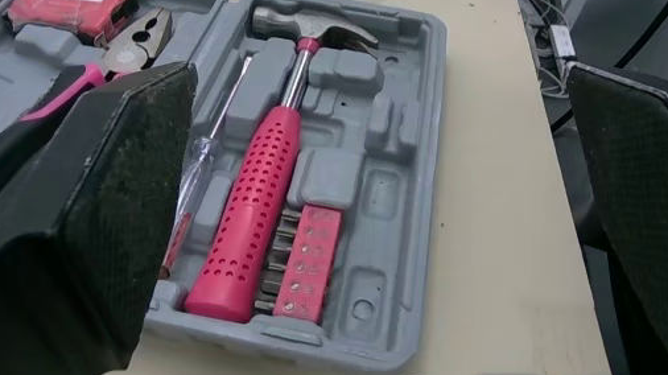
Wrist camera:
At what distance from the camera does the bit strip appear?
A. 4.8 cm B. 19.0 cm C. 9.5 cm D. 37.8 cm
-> B.
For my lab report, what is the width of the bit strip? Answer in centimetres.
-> 1.6 cm
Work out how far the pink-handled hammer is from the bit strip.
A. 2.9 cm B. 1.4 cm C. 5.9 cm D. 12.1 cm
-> A.
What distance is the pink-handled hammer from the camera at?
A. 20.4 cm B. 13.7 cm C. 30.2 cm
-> A.
